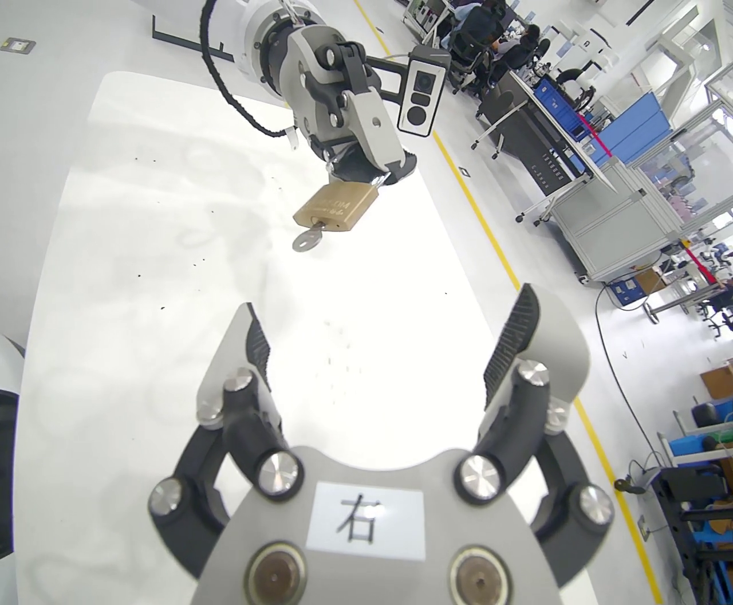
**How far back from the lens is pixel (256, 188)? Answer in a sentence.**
From where the picture was taken, pixel (256, 188) is about 0.415 m away.

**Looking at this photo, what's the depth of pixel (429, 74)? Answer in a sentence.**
Pixel (429, 74) appears at a camera distance of 0.236 m.

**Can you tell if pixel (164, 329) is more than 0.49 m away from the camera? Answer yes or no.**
No.

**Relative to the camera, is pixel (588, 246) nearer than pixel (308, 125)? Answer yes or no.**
No.

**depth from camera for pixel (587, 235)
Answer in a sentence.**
Looking through the camera, pixel (587, 235) is about 2.642 m away.

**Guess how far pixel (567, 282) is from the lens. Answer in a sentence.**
Pixel (567, 282) lies at roughly 2.510 m from the camera.

